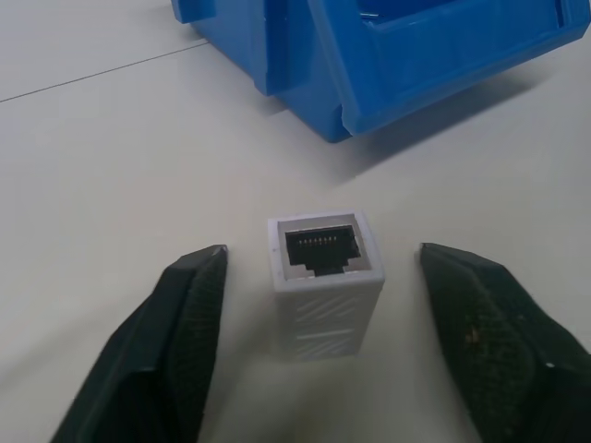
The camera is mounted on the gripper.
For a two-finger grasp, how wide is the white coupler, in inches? 0.9
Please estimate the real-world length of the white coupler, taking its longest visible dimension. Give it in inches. 1.4
